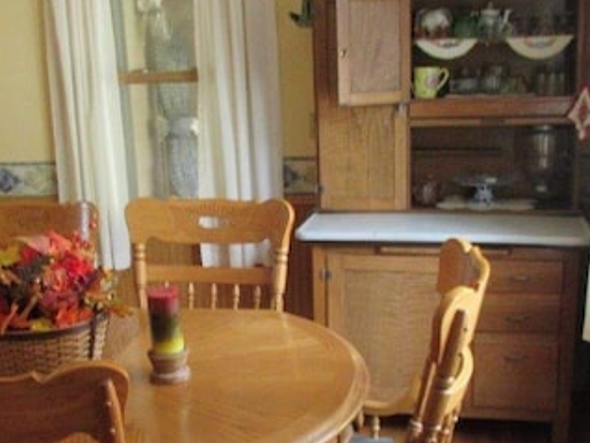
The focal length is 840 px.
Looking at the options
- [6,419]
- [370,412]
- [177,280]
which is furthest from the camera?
[177,280]

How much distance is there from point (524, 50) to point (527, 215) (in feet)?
2.03

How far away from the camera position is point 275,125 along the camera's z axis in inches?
140

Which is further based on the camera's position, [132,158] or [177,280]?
[132,158]

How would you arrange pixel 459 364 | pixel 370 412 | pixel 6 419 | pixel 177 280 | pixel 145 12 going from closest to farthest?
1. pixel 6 419
2. pixel 459 364
3. pixel 370 412
4. pixel 177 280
5. pixel 145 12

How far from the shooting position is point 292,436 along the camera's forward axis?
4.97ft

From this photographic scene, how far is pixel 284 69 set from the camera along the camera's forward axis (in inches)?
141

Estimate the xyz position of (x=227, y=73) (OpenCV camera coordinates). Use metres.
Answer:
(-0.28, -0.62, 3.53)

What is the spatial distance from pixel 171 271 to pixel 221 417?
1016mm

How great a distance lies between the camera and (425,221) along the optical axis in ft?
10.6

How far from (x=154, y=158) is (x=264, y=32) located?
79cm

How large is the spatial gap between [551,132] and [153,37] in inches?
68.6

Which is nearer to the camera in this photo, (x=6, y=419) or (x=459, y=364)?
(x=6, y=419)

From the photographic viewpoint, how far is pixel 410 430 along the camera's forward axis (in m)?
1.77

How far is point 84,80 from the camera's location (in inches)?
145

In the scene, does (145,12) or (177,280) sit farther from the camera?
(145,12)

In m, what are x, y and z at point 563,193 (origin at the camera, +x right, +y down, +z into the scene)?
(1.07, -0.11, 3.39)

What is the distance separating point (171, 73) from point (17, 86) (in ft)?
2.45

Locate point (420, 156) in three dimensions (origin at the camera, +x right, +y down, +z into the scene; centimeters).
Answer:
(52, -27, 351)

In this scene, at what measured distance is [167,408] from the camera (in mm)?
1642

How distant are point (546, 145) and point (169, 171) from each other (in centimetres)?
164

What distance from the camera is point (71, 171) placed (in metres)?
3.81

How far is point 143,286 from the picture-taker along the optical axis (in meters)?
2.53
